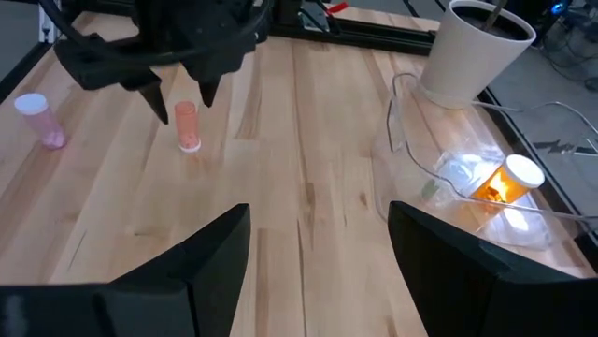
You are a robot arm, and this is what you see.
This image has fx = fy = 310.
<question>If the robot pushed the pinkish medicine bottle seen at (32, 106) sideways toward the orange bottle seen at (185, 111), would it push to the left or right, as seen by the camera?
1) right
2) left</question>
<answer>1</answer>
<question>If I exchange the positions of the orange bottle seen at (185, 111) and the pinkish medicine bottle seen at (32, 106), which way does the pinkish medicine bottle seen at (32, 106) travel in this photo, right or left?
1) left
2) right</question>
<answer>2</answer>
